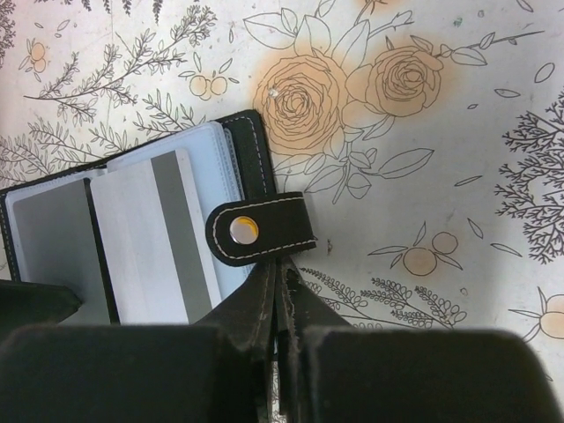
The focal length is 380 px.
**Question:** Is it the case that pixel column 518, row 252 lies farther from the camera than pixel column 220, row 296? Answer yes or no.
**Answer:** no

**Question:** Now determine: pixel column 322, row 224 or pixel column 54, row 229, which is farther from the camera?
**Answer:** I'd go with pixel column 54, row 229.

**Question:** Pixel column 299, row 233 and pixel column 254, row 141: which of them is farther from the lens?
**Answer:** Probably pixel column 254, row 141.

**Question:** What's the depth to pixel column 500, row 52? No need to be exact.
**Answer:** 13 cm.

